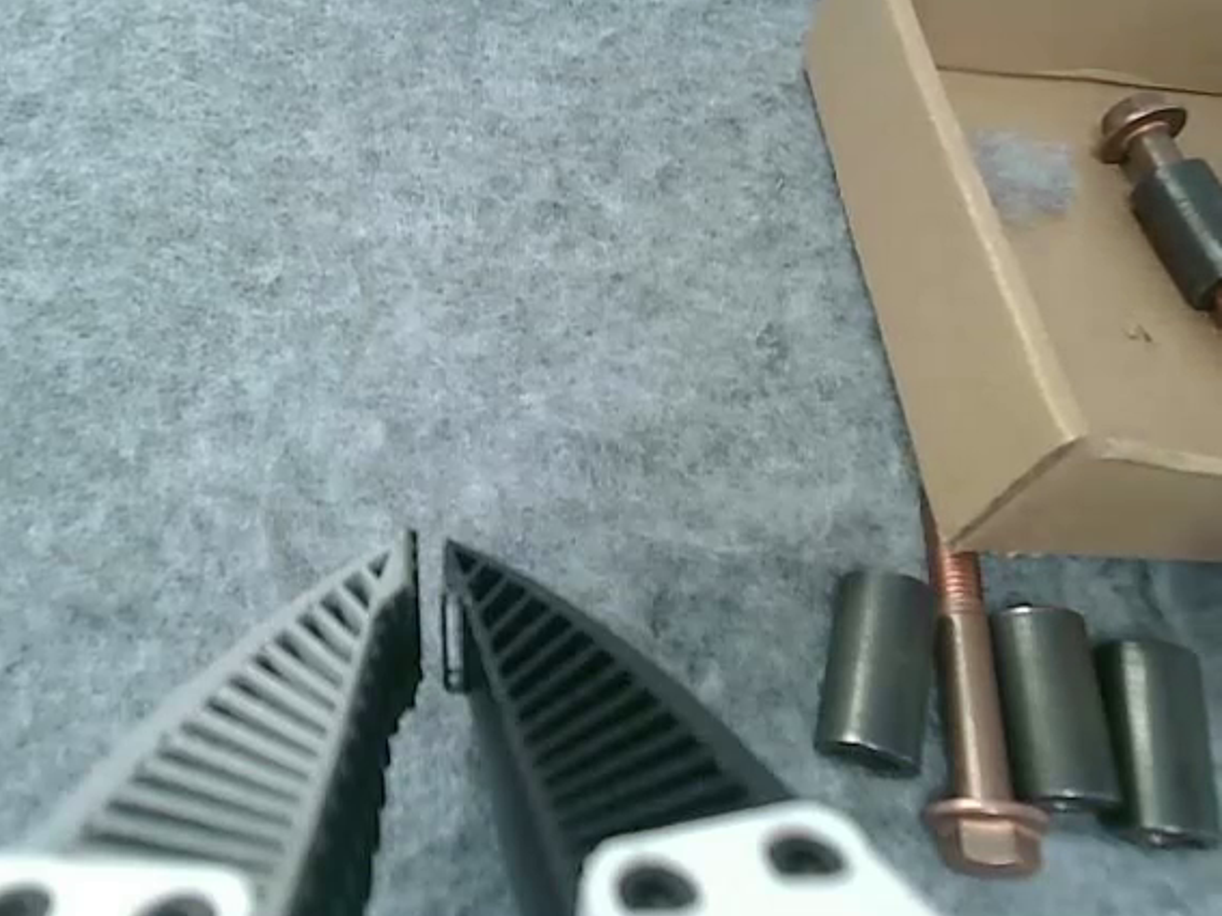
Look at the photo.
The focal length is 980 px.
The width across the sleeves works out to 17 mm.
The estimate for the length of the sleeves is 32 mm.
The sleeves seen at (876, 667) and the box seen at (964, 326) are 62 mm apart.
